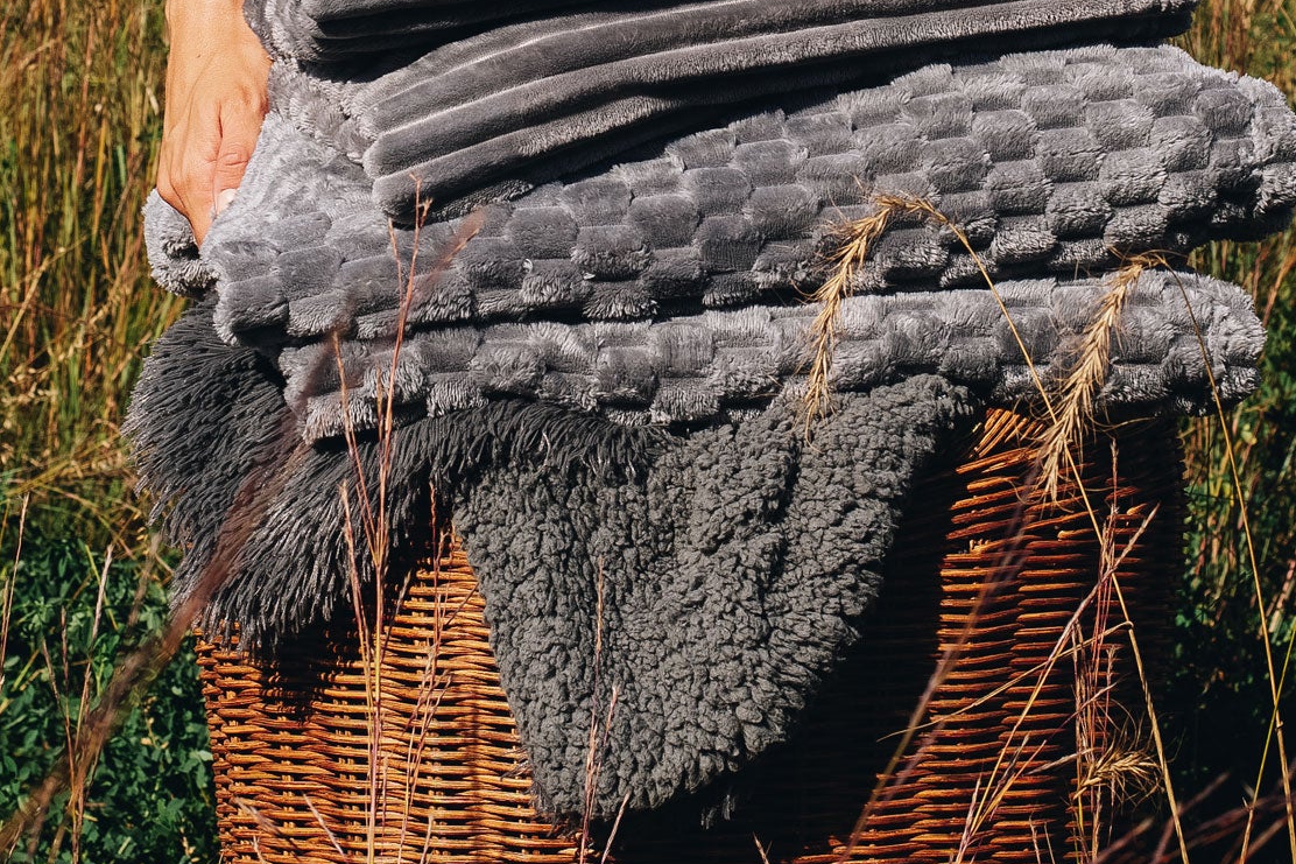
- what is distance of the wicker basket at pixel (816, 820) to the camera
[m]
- 1.31 metres.
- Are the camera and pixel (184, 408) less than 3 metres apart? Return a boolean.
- True
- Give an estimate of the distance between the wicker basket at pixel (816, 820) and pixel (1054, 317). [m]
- 0.25 metres.
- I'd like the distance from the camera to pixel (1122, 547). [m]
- 1.35 metres.
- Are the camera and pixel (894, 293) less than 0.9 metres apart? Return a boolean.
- False
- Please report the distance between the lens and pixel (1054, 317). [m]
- 1.30 metres.
